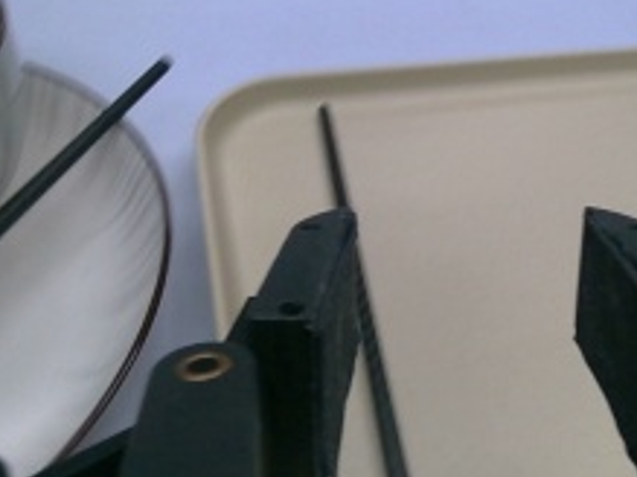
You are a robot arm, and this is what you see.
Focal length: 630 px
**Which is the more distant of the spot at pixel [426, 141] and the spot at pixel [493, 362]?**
The spot at pixel [426, 141]

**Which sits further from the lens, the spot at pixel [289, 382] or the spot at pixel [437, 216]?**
The spot at pixel [437, 216]

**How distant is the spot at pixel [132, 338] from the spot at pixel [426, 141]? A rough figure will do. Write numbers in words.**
Thirteen centimetres

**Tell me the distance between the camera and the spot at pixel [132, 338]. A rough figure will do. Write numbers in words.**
Sixteen centimetres

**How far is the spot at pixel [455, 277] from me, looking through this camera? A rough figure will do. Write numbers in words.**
Twenty centimetres

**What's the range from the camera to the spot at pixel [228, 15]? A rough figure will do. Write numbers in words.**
Thirty centimetres

